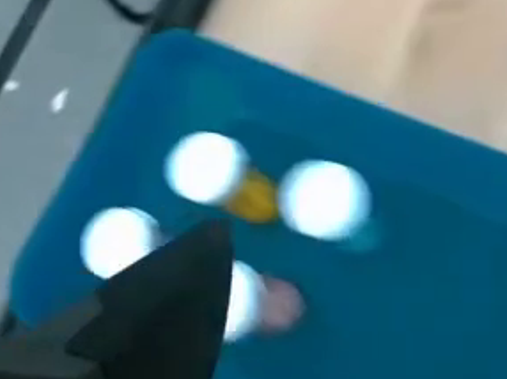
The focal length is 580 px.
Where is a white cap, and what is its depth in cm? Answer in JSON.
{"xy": [204, 169], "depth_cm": 20.6}
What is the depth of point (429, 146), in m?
0.20
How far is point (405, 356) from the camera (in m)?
0.23
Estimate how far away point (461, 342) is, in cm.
22.5
